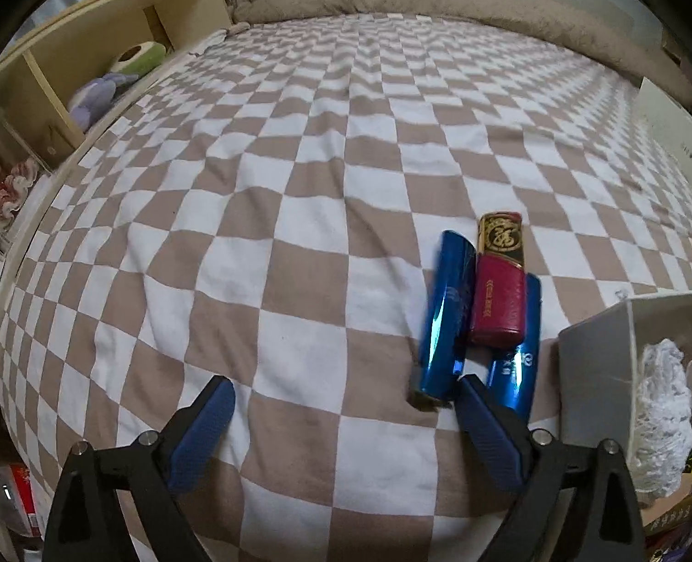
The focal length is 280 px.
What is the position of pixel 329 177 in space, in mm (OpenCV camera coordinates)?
(-10, -65, 168)

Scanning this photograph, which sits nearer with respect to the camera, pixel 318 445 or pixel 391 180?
pixel 318 445

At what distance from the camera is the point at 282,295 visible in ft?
0.413

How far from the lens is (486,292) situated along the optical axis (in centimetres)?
10.7

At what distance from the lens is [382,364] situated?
0.355 feet

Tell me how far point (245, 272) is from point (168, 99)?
1.310 feet

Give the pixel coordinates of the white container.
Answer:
(597, 353)

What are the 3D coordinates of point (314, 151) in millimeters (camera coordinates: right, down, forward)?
(-22, -93, 185)

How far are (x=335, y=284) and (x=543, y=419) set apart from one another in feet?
0.378

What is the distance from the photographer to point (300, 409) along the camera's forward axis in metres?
0.098

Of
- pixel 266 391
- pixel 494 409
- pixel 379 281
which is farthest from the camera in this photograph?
pixel 379 281

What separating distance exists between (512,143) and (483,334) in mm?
186

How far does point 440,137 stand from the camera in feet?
0.625

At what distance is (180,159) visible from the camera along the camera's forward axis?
0.645 ft

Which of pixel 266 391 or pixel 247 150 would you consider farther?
pixel 247 150

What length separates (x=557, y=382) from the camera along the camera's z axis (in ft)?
0.317

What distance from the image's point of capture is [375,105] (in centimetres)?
21.9

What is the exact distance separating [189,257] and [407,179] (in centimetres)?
13.7
